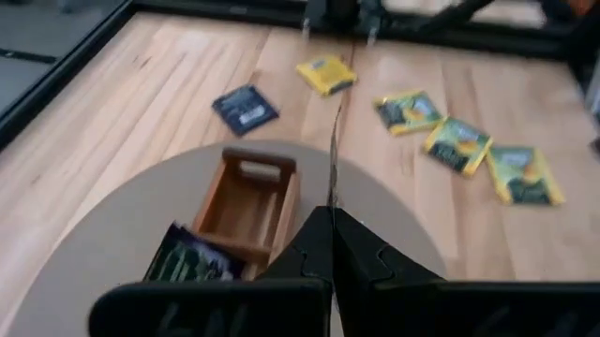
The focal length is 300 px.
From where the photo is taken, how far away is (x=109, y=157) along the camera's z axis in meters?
0.354

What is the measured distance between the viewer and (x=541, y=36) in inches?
19.34

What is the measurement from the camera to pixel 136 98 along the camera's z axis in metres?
0.412

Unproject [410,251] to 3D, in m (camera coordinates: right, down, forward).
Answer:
(0.105, 0.078, 0.295)

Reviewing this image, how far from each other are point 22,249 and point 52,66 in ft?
0.870

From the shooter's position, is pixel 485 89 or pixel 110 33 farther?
pixel 110 33

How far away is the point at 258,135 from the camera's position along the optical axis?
0.379m

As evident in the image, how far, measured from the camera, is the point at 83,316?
25.6cm

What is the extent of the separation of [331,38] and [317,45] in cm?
3.1

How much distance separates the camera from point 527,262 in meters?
0.292

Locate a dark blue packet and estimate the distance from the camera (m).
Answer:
(245, 107), 0.399 m

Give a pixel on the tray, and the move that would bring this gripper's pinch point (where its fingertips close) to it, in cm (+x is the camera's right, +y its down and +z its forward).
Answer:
(246, 202), offset (-6.8, 1.3, 20.3)

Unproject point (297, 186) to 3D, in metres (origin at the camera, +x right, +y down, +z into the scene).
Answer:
(-0.004, 0.014, 0.283)

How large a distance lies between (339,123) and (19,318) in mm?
370

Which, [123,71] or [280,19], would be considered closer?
[123,71]

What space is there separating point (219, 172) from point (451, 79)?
14.54 inches

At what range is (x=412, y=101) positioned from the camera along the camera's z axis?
1.354ft

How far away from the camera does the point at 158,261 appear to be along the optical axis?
0.209m

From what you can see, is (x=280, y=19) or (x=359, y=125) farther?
(x=280, y=19)
